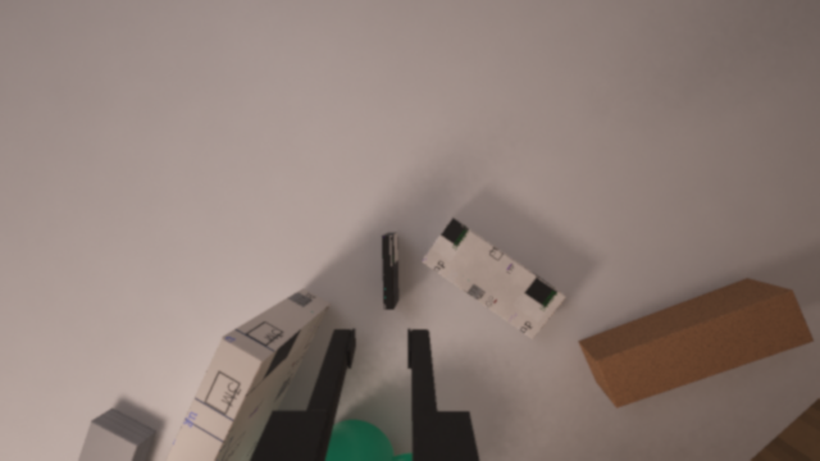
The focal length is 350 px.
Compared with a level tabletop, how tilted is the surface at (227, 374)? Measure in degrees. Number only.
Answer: 0
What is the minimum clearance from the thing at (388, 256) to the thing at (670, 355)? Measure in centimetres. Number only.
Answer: 15.8
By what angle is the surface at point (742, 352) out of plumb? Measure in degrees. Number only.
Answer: 90
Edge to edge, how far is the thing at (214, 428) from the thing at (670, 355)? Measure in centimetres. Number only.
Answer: 22.1
